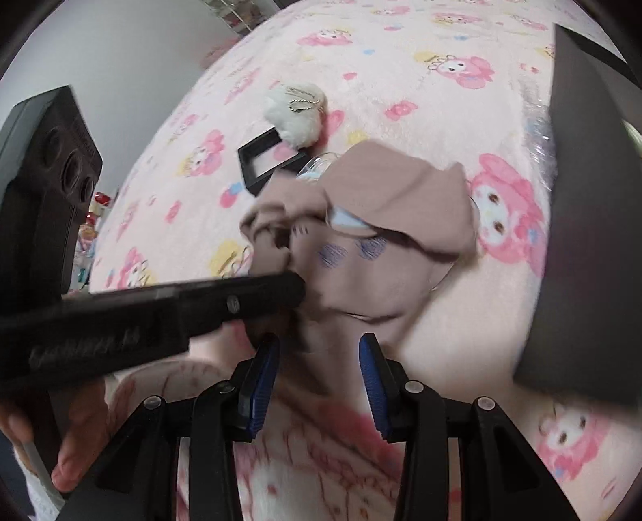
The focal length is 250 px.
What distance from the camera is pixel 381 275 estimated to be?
0.136 meters

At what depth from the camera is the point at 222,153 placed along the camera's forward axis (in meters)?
0.282

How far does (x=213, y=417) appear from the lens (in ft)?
0.191

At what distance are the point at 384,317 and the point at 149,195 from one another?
41.1 centimetres

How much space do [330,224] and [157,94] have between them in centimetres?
205.5

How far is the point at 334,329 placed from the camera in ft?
0.464

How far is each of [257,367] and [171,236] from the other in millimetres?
247

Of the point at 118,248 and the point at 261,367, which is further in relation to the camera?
the point at 118,248

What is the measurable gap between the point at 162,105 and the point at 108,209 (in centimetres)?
94.4

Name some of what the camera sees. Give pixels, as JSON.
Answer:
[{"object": "dark box", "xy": [590, 241]}]

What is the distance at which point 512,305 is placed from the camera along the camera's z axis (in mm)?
113

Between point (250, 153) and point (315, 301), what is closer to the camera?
point (315, 301)

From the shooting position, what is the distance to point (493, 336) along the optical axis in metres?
0.113

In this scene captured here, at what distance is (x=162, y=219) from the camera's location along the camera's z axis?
0.287 m

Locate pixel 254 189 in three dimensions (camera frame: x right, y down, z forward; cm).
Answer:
(-6.3, -6.8, 22.7)

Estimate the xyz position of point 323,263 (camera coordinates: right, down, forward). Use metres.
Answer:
(0.001, 0.002, 0.141)

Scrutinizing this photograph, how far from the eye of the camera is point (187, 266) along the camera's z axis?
0.238 metres

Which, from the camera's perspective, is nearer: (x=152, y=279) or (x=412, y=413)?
(x=412, y=413)
